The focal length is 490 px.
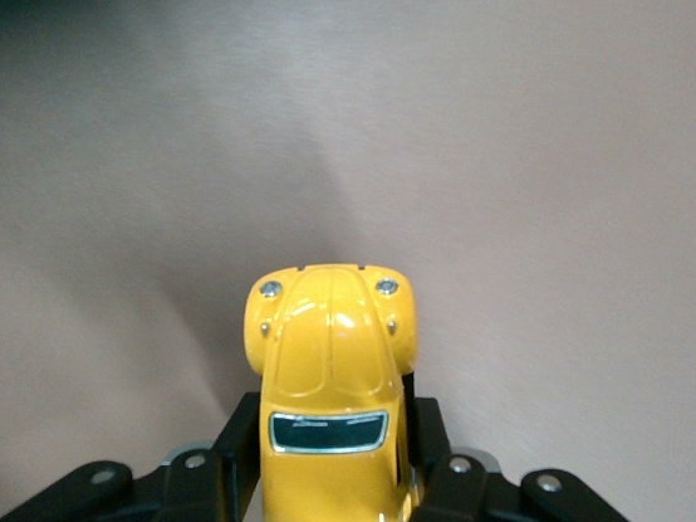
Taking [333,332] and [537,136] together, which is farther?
[537,136]

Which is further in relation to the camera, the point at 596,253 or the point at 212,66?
the point at 596,253

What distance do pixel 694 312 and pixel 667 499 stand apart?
0.093m

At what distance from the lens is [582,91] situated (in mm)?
192

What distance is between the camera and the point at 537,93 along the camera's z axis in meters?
0.191

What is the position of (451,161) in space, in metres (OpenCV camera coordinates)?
(0.042, -0.040, 0.193)

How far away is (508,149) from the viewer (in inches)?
7.62

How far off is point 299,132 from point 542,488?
142 mm

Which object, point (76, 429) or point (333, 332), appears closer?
point (333, 332)

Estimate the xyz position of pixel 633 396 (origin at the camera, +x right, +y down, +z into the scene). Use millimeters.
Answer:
(131, 62, 216)

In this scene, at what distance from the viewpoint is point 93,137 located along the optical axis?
18.1 centimetres

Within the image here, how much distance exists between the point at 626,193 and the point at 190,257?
0.595 ft

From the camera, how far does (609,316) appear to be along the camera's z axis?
0.684 feet

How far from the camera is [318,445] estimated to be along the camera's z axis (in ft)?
0.407

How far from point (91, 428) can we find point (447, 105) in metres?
0.191

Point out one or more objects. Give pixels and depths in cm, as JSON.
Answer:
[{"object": "car", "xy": [328, 338], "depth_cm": 12.6}]

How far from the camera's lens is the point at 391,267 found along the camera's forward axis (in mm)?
197

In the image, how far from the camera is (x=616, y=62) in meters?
0.191
